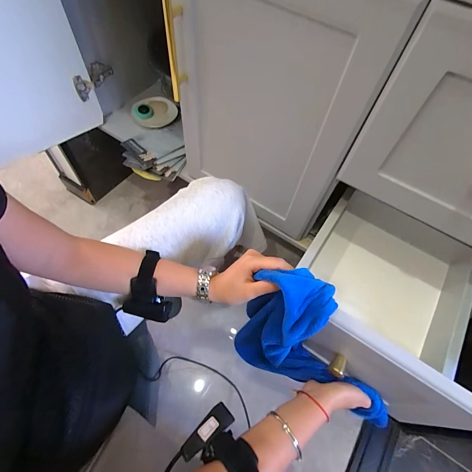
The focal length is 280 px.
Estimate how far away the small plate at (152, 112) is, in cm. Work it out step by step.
Edges: (131, 112), (178, 112)
Physical size ≈ 13.6 cm
Apparent size = 178 − 131 = 47 px
Distance from the camera = focal length × physical size ÷ apparent size = 280 × 13.6 ÷ 47 = 81.0 cm
